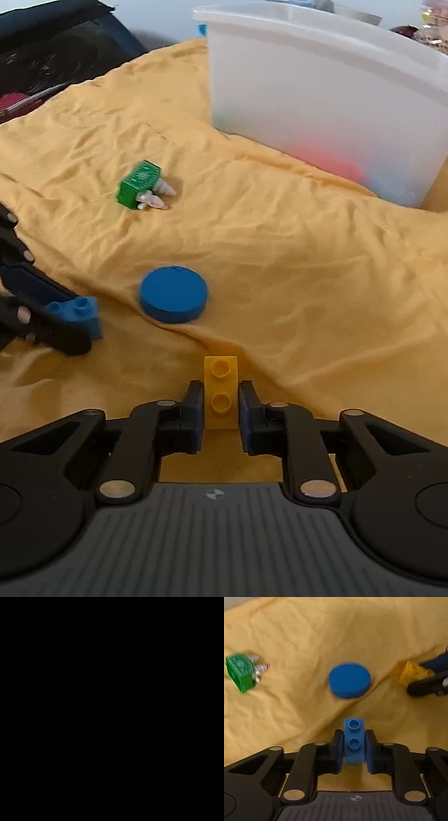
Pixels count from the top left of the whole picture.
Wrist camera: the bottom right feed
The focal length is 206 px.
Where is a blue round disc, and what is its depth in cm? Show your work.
Location: (349, 680)
Endpoints: (328, 683), (370, 677)
Size in the image = √((370 - 328)² + (683 - 677)²) = 42 px
Actual size ≈ 3.9 cm
Distance = focal length × actual size / size in the image = 206 × 3.9 / 42 = 19.1 cm
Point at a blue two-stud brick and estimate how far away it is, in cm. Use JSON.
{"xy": [353, 740], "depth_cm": 14.2}
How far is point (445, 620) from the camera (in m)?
0.27
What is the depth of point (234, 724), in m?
0.16
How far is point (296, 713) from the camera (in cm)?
17.6
